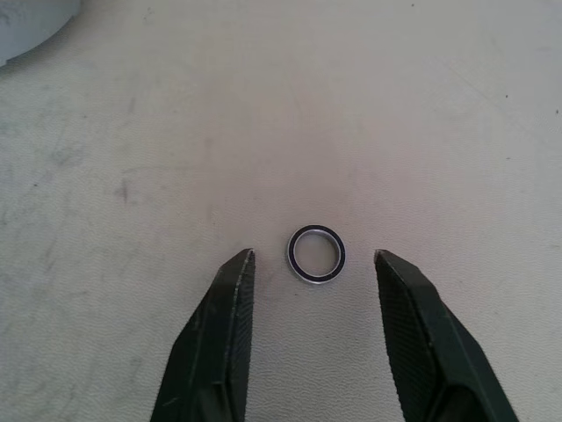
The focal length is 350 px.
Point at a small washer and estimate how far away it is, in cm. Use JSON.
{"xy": [313, 229], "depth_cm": 11.3}
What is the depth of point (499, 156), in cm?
13.9
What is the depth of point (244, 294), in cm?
8.3
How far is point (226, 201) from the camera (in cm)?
11.8
